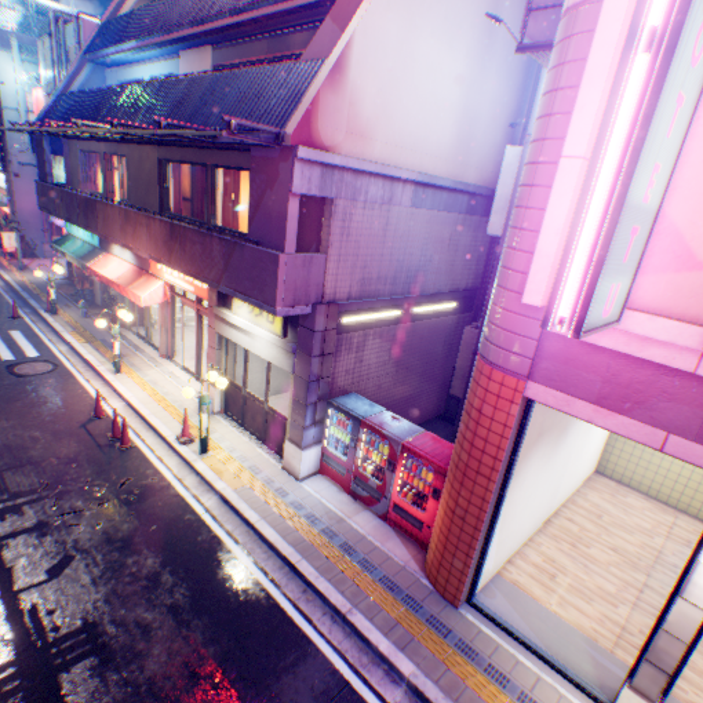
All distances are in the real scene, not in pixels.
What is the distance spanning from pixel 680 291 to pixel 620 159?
6.76 ft

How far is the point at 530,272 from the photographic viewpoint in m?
5.74

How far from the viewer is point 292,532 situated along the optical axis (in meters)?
8.99

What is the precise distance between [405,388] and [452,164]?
6.11 metres

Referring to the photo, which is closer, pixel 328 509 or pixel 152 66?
pixel 328 509

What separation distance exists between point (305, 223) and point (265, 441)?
579 centimetres

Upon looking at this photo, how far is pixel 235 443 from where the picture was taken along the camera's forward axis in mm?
11869

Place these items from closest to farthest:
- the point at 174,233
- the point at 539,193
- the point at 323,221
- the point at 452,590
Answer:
1. the point at 539,193
2. the point at 452,590
3. the point at 323,221
4. the point at 174,233

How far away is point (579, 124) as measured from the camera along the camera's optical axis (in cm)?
513

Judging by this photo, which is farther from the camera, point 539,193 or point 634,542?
point 634,542

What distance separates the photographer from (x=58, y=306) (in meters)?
20.8

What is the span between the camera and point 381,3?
8205mm

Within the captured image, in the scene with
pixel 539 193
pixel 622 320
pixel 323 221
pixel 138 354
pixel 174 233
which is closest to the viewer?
pixel 622 320

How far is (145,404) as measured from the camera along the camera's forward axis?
520 inches

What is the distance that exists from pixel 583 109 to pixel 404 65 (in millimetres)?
5219

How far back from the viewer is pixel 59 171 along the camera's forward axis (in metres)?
23.1

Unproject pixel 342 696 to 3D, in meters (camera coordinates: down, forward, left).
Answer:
(5.09, 6.29, 0.13)

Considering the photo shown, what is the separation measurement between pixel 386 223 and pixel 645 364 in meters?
6.38

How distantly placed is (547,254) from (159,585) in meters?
8.21

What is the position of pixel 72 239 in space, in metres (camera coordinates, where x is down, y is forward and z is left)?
(-5.13, 20.49, 12.86)

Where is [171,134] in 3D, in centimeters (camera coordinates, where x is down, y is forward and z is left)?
(-399, 831, 333)

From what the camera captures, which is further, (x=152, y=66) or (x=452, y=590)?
(x=152, y=66)

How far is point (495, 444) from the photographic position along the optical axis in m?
6.76
